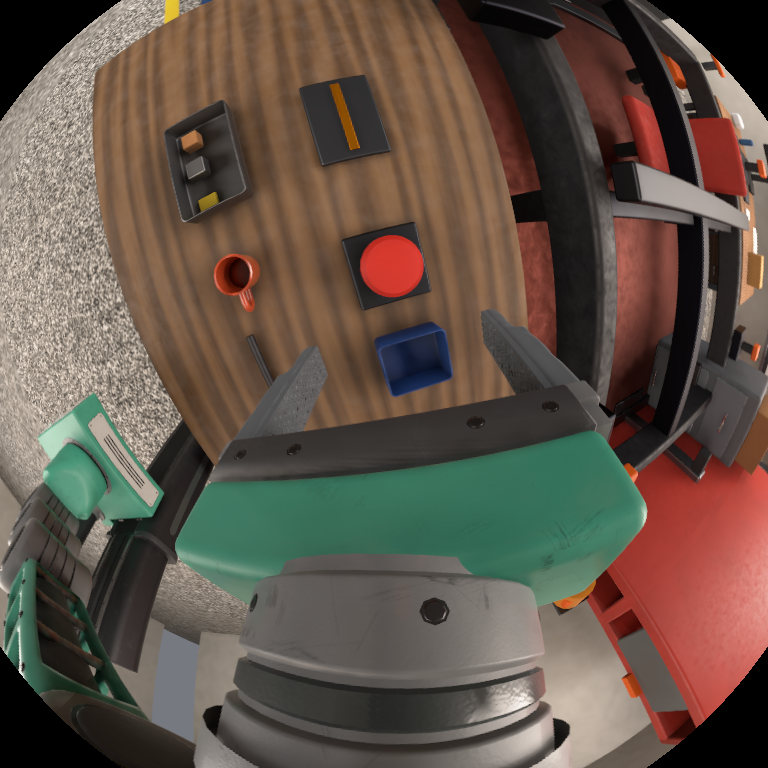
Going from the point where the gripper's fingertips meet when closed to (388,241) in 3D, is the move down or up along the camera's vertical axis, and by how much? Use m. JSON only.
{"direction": "up", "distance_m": 0.188}

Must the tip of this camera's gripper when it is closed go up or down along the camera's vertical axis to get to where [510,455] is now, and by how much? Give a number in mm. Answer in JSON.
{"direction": "down", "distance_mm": 42}

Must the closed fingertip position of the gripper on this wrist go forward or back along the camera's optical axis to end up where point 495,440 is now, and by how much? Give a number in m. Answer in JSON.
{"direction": "back", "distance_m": 0.123}

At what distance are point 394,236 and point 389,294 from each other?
0.305ft

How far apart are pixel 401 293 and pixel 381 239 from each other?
9.2 cm

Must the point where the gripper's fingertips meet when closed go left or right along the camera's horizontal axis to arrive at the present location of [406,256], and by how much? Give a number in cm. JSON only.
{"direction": "right", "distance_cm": 2.4}

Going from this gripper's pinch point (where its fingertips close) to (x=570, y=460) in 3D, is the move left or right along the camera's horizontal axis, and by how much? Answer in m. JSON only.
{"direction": "right", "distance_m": 0.028}

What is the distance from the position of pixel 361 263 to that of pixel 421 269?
3.73 inches

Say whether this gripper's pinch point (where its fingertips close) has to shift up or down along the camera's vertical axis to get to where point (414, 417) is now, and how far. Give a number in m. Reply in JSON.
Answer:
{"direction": "down", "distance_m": 0.036}

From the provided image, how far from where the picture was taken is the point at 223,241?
0.383 m

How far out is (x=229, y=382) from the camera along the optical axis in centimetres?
49.5

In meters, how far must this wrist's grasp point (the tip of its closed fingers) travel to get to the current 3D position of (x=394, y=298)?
0.309

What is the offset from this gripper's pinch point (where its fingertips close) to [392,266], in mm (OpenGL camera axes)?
(2, 152, -218)

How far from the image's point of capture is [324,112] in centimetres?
30.1

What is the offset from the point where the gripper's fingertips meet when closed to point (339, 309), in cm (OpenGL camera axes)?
(-8.9, 10.4, -29.1)

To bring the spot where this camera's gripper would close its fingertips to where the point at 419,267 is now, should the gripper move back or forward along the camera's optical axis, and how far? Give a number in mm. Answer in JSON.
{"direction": "forward", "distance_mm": 227}

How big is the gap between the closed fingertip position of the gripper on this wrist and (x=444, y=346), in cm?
32.3

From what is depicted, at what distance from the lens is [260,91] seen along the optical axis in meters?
0.261

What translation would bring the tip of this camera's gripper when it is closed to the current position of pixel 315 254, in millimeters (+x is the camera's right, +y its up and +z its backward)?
(-125, 190, -242)

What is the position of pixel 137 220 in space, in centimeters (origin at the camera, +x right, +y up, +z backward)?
(-46.4, 30.8, -31.6)
